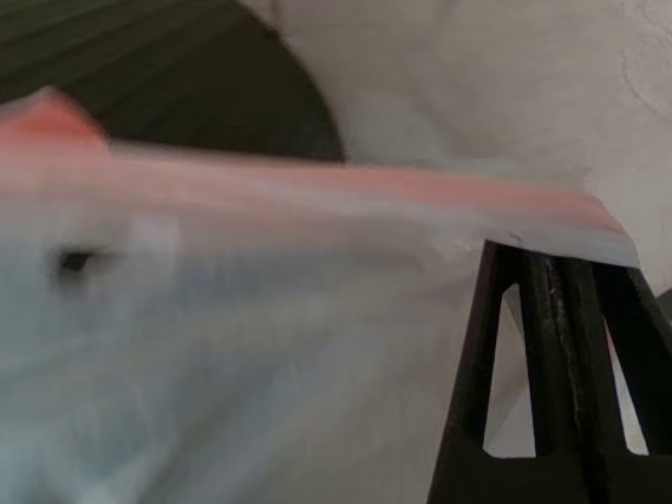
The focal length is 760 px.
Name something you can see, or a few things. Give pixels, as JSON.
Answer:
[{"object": "ribbed bin", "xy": [28, 46]}]

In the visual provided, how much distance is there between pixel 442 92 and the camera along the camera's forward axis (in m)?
0.324

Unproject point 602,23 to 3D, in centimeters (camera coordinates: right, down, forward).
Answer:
(10.7, -9.2, 29.0)

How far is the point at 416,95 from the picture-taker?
12.90 inches

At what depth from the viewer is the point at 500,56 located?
0.309m

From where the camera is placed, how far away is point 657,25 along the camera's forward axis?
0.285m

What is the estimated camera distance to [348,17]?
12.54 inches

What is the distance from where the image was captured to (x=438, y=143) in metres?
0.336

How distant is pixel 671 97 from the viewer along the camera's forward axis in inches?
11.71

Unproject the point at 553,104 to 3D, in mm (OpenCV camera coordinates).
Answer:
(92, -63, 313)

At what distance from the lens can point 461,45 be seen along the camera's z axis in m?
0.311
